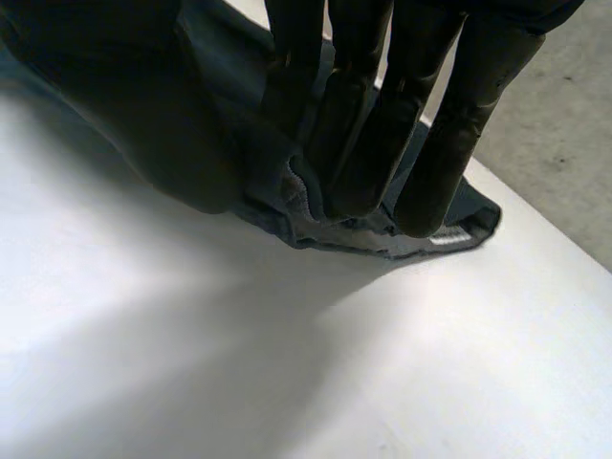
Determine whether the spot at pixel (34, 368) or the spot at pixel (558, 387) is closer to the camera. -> I'd say the spot at pixel (34, 368).
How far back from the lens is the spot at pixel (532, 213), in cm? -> Maybe 56.2 cm.
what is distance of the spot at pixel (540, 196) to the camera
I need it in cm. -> The depth is 58.2 cm.
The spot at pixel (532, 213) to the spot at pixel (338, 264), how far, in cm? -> It's about 45.1 cm.
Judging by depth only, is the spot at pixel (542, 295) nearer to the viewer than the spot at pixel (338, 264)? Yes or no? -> No
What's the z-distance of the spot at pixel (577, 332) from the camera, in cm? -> Approximately 34.2 cm.
